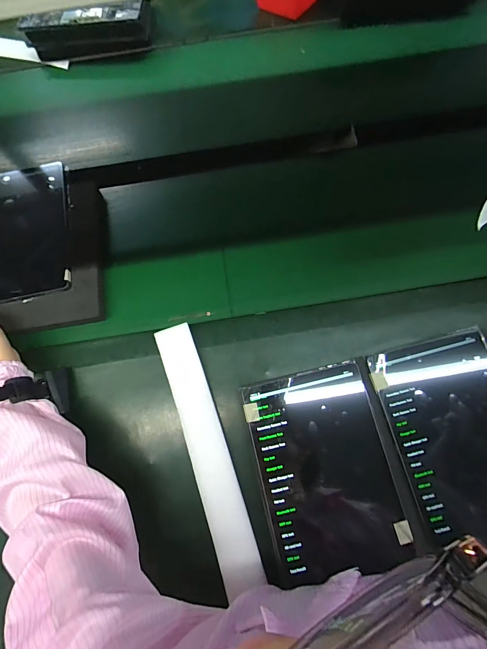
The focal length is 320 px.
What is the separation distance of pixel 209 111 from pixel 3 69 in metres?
0.508

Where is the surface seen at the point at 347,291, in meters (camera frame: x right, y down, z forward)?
(0.192, -0.061, 0.586)

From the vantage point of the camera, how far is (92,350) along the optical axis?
0.504 m

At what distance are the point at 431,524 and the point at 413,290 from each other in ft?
1.186

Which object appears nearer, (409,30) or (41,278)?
(41,278)

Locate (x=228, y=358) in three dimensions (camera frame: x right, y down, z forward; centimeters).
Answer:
(-2.4, 5.4, 50.5)

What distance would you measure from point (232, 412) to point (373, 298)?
329mm

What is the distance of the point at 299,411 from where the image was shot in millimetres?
434

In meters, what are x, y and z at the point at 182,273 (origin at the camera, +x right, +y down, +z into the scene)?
(-0.109, -0.092, 0.572)

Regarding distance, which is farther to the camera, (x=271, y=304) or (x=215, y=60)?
(x=215, y=60)

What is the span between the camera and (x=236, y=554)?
395 millimetres

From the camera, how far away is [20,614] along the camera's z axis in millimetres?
268

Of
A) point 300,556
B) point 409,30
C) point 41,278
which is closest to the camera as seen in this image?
point 300,556

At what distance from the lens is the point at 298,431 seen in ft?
1.397

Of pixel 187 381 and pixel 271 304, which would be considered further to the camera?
pixel 271 304

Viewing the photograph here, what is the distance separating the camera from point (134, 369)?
1.636 ft

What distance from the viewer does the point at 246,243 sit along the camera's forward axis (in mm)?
605

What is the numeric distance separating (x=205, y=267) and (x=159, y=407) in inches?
9.92

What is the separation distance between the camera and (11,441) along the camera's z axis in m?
0.362

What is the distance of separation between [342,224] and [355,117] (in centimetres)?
20.8

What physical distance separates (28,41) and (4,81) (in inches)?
4.06

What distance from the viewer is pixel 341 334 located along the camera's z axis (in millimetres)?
493

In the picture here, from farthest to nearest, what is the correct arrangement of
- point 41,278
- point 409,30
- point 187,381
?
point 409,30, point 41,278, point 187,381
